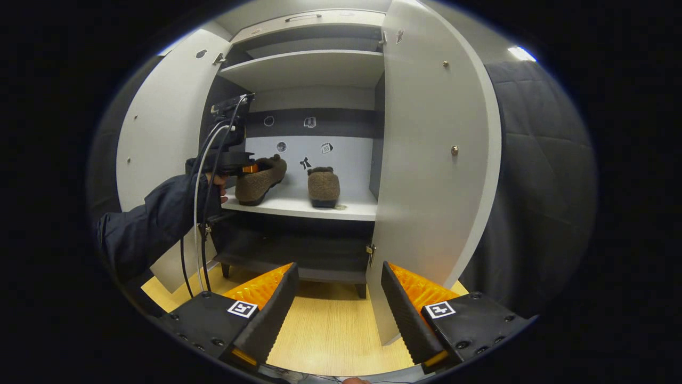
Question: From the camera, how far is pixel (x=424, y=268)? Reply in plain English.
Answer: In this image, the depth of pixel (x=424, y=268) is roughly 14.4 centimeters.

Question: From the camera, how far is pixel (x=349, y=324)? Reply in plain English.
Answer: In this image, the depth of pixel (x=349, y=324) is roughly 33.3 centimeters.

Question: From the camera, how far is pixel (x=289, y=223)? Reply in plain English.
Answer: In this image, the depth of pixel (x=289, y=223) is roughly 66.3 centimeters.

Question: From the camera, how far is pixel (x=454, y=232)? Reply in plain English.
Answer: In this image, the depth of pixel (x=454, y=232) is roughly 10.9 centimeters.

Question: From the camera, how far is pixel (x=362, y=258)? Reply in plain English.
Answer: In this image, the depth of pixel (x=362, y=258) is roughly 47.7 centimeters.

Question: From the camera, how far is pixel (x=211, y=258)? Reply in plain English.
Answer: In this image, the depth of pixel (x=211, y=258) is roughly 37.5 centimeters.

